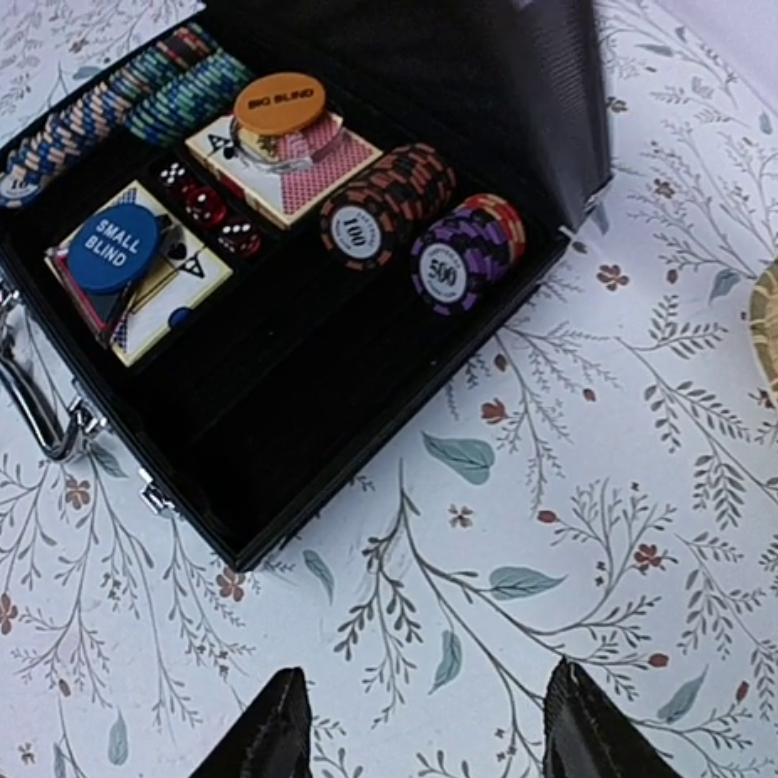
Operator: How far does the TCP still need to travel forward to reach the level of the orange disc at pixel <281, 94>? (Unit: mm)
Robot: 250 mm
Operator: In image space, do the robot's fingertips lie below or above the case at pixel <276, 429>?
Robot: Below
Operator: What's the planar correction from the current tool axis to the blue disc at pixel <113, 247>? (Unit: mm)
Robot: 143 mm to the left; 52 mm up
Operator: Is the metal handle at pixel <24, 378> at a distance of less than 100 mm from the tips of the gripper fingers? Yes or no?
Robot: No
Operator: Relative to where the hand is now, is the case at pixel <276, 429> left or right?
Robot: Left
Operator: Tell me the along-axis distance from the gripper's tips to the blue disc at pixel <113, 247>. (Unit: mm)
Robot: 179 mm
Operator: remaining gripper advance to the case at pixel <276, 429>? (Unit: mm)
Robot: 150 mm
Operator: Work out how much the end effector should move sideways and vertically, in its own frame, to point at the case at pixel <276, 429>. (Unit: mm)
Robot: 63 mm to the left; 27 mm down
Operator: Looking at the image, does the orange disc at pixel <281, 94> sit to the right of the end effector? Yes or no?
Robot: No
